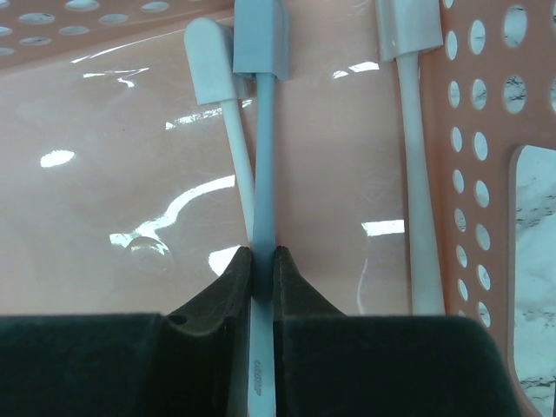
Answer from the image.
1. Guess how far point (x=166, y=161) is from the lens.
14.5 centimetres
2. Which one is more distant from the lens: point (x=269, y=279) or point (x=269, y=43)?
point (x=269, y=279)
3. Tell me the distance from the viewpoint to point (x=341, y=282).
15.5 centimetres
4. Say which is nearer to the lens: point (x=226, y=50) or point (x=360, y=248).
point (x=226, y=50)
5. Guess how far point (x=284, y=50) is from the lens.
11.7 centimetres
